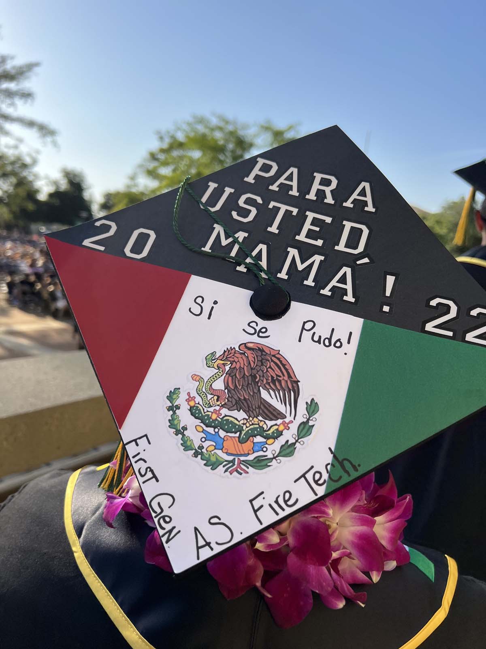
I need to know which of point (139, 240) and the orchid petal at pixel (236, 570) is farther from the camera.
point (139, 240)
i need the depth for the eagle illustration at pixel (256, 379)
roughly 42.9 cm
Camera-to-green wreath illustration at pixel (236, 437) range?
roughly 40.9 cm
